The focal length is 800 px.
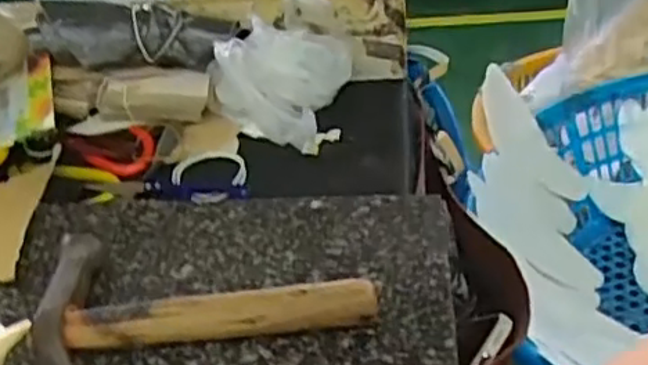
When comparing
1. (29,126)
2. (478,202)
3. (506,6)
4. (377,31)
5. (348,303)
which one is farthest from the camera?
(506,6)

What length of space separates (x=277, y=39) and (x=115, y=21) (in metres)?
0.13

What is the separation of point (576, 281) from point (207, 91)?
1.408 ft

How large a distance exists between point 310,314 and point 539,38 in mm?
1795

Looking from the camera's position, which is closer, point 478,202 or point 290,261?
point 290,261

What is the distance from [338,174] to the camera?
0.58 m

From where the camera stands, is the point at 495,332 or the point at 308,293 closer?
the point at 308,293

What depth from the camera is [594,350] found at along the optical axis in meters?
0.72

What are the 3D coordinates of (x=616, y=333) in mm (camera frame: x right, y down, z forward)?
(279, 145, 770)

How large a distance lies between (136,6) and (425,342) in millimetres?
362

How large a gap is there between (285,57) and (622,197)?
0.44 meters

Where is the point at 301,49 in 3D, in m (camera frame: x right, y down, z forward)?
(-0.018, -0.103, 0.619)

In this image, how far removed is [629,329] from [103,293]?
52.3 cm

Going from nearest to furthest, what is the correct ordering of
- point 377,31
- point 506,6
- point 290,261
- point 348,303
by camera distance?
point 348,303, point 290,261, point 377,31, point 506,6

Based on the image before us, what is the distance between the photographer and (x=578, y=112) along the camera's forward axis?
849 millimetres

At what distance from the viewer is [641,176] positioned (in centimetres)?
86.9

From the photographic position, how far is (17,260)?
1.650 ft

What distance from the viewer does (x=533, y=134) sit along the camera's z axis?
0.83 meters

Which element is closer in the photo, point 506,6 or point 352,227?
point 352,227

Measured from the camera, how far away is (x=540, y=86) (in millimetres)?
1302

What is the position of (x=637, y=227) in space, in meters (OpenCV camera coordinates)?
(0.334, 0.048, 0.860)

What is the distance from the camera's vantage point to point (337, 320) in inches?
17.45

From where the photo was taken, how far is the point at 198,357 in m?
0.45
